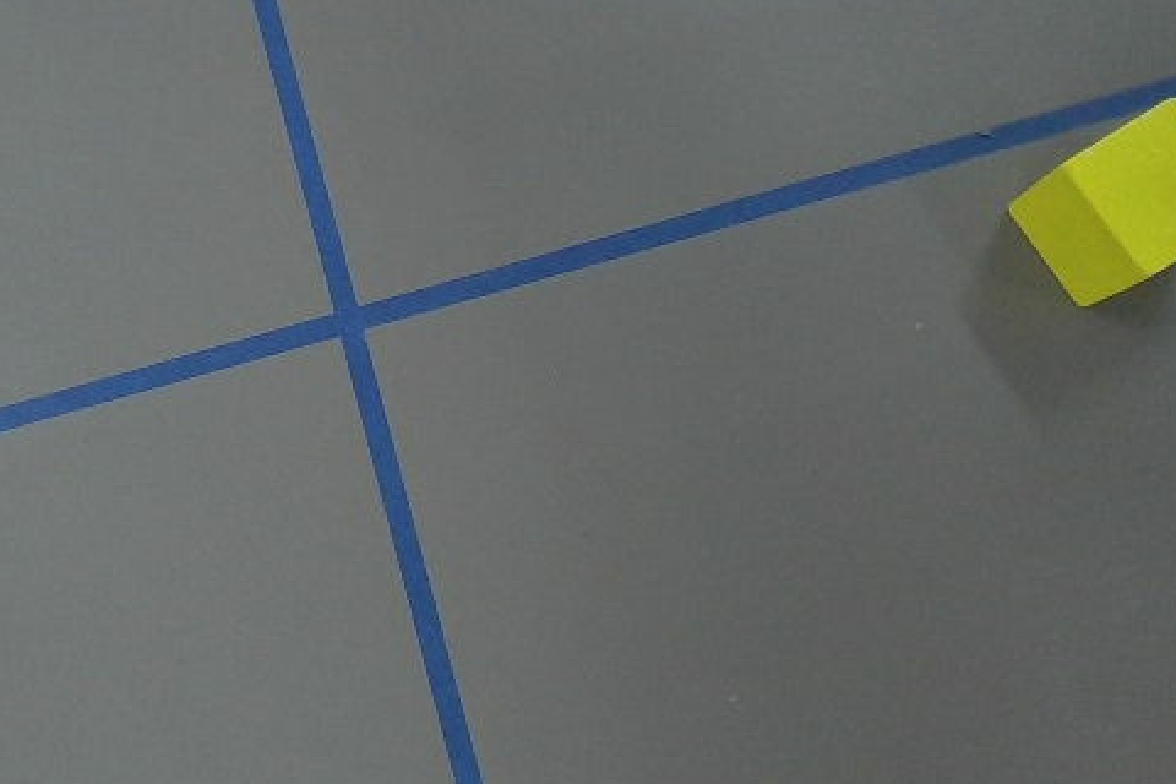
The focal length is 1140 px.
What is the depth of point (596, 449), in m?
0.45
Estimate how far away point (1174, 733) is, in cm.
41.3
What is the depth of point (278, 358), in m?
0.47
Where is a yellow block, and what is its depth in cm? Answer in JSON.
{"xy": [1115, 202], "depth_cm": 39.7}
